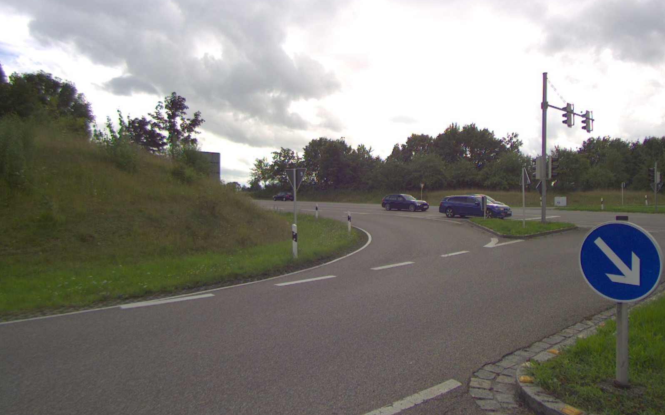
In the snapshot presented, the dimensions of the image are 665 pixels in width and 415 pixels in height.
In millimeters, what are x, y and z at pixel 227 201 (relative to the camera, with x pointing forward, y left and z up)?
(19555, 4920, 289)

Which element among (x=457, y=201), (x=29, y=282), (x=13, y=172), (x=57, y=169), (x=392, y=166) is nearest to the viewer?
(x=29, y=282)

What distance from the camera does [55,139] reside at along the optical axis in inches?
669

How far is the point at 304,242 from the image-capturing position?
49.9ft

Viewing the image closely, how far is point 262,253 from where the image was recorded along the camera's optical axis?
1223 cm

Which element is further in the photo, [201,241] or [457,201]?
[457,201]

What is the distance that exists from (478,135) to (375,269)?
69045 millimetres

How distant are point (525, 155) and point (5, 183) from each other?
6114 cm

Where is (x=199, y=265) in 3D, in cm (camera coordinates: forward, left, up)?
(964, 305, -129)

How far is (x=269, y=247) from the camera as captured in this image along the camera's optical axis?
1419 cm

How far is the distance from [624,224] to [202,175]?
20.0 meters

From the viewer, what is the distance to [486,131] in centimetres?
7710

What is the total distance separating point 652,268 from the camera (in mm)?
2923

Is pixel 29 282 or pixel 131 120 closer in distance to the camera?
pixel 29 282

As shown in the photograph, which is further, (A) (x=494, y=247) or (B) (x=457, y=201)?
(B) (x=457, y=201)

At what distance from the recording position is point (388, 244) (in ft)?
47.0

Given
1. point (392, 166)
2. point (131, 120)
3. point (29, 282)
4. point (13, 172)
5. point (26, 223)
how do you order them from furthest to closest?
1. point (392, 166)
2. point (131, 120)
3. point (13, 172)
4. point (26, 223)
5. point (29, 282)

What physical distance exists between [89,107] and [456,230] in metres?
39.4

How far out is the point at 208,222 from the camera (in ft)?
51.5

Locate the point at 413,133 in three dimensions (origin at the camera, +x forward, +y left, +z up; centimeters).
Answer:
(7683, -1547, 1337)

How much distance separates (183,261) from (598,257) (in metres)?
9.51

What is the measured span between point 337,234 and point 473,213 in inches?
436

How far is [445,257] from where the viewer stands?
447 inches
